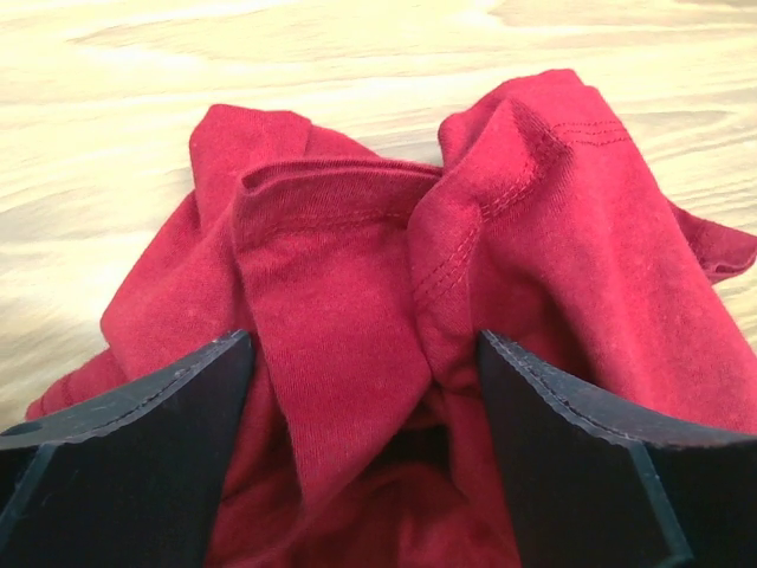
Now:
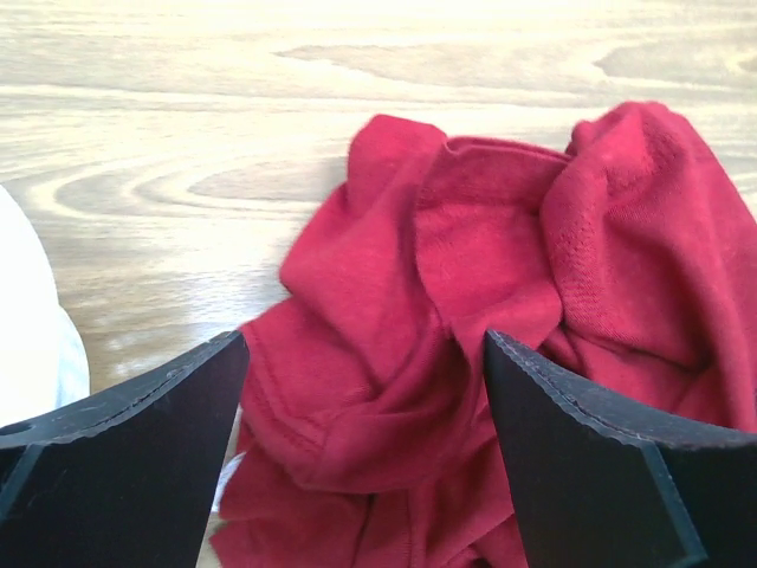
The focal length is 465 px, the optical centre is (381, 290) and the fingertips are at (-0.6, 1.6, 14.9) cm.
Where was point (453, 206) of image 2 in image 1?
[288, 240]
